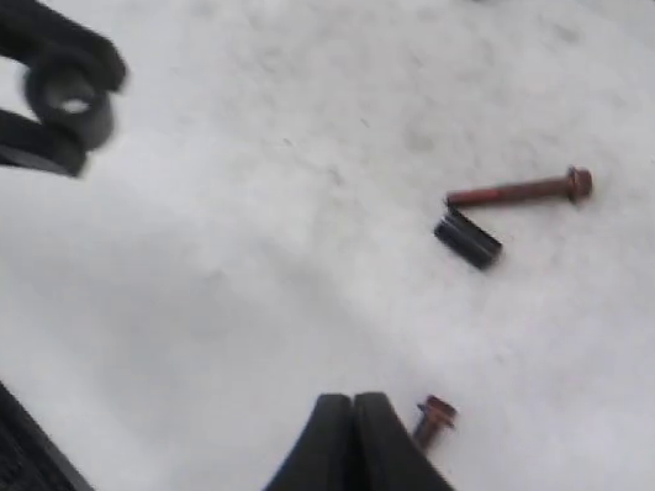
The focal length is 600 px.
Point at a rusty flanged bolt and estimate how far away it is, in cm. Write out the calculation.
Pixel: (439, 413)
Endpoints: (418, 407), (440, 432)
Size in pixels = sqrt((440 - 418)**2 + (432 - 407)**2) = 33 px
Physical size ~ 1.6 cm
Depth = focal length * physical size / size in pixels = 600 * 1.6 / 33 = 29.1 cm
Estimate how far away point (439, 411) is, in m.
0.300
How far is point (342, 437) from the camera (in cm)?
9.7
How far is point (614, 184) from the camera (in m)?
0.331
